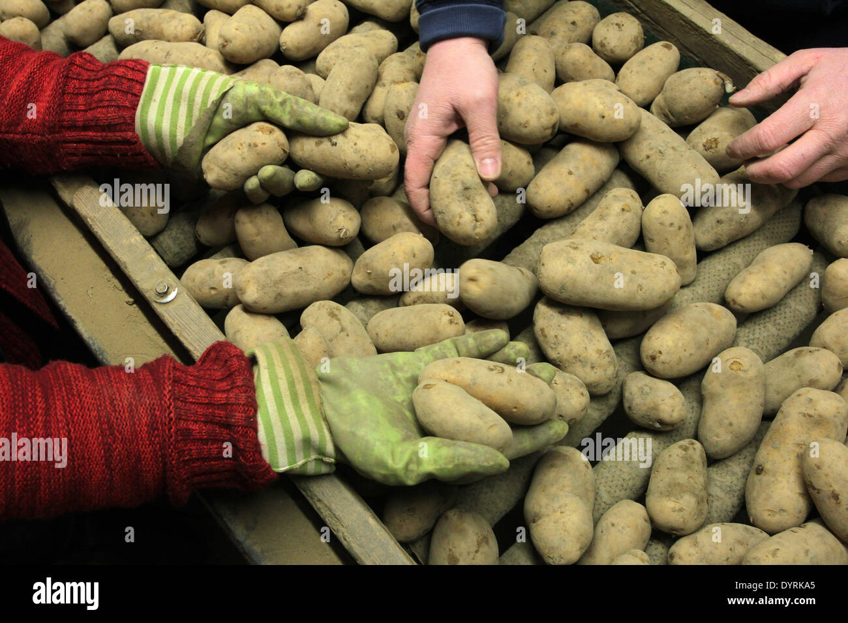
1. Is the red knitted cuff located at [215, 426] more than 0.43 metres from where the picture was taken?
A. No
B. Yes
B
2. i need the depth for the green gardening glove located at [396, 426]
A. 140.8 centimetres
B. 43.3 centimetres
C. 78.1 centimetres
C
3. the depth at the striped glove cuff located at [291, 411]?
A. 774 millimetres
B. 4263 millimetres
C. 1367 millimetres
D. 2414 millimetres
A
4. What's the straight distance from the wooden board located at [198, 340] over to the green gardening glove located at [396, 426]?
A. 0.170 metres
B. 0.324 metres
A
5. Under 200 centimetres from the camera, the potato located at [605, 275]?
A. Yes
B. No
A
